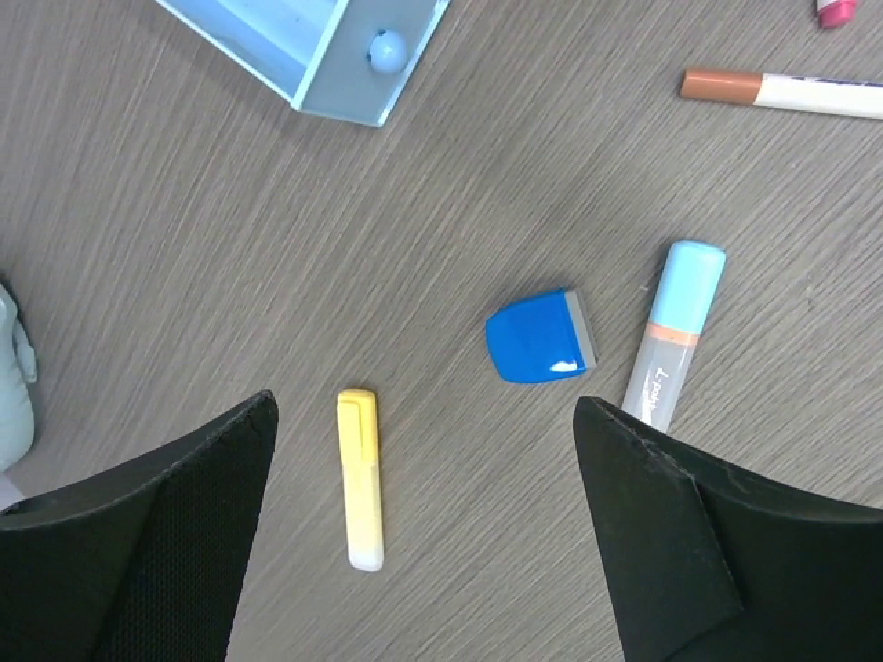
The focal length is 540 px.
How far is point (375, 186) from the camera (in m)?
0.30
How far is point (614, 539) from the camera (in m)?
0.12
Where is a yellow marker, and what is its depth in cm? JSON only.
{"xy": [359, 479], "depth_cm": 32.9}
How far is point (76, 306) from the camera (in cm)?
40.3
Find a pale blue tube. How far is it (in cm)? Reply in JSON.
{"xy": [672, 337], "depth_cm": 24.7}
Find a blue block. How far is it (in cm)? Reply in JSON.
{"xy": [540, 337], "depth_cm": 26.6}
